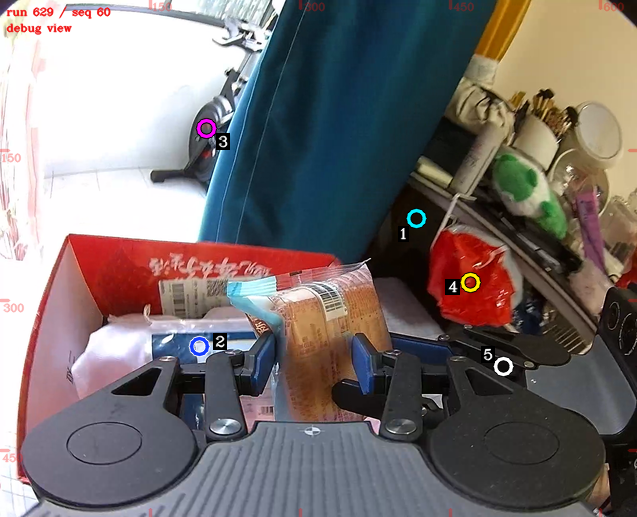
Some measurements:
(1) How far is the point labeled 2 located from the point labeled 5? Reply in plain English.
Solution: Around 0.236 meters.
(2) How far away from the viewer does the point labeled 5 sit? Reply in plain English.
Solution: The camera is 0.154 meters from the point labeled 5.
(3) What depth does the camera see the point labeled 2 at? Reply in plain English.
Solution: Around 0.240 meters.
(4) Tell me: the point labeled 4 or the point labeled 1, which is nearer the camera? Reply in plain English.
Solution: That would be the point labeled 4.
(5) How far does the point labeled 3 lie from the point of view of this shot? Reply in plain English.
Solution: Roughly 1.437 meters from the viewpoint.
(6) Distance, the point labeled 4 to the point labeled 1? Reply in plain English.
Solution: Around 0.419 meters.
